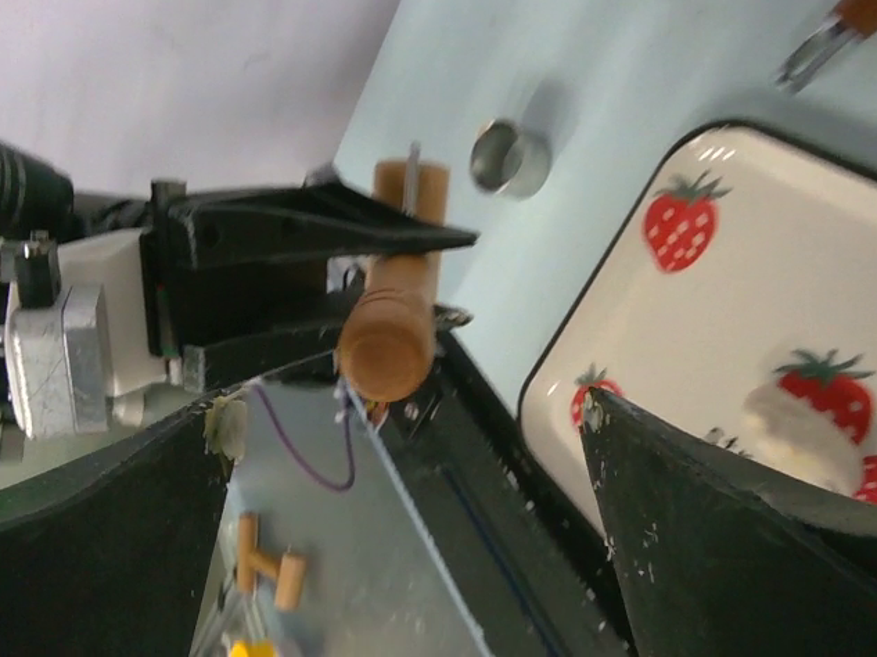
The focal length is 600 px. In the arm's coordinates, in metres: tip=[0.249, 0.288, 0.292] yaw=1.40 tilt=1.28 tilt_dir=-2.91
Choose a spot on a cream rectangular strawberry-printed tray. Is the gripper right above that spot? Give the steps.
Cream rectangular strawberry-printed tray: pixel (783, 311)
Where the gripper would land: (810, 420)
Error right in the picture ≈ -0.012 m
Error up in the picture ≈ 0.061 m
Picture right, in the arm's axes = (cos(yaw), sin(yaw)) = (cos(1.40), sin(1.40)) = (0.170, 0.985)
Picture up, in the arm's axes = (-sin(yaw), cos(yaw)) = (-0.985, 0.170)
Move = error right × picture right + error up × picture up = -0.012 × (0.170, 0.985) + 0.061 × (-0.985, 0.170) = (-0.062, -0.001) m
Target = tip + move = (0.249, 0.288) + (-0.062, -0.001) = (0.187, 0.287) m
Distance to move = √((-0.062)² + (-0.001)²) = 0.062 m
Lined up (within 0.02 m)? 0.062 ≥ 0.02, so no
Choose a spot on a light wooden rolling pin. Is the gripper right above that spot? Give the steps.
Light wooden rolling pin: pixel (387, 334)
Where the gripper would land: (810, 420)
Error right in the picture ≈ -0.030 m
Error up in the picture ≈ 0.021 m
Picture right, in the arm's axes = (cos(yaw), sin(yaw)) = (cos(1.40), sin(1.40)) = (0.170, 0.985)
Picture up, in the arm's axes = (-sin(yaw), cos(yaw)) = (-0.985, 0.170)
Move = error right × picture right + error up × picture up = -0.030 × (0.170, 0.985) + 0.021 × (-0.985, 0.170) = (-0.026, -0.026) m
Target = tip + move = (0.249, 0.288) + (-0.026, -0.026) = (0.223, 0.262) m
Distance to move = √((-0.026)² + (-0.026)²) = 0.037 m
Lined up (within 0.02 m)? 0.037 ≥ 0.02, so no
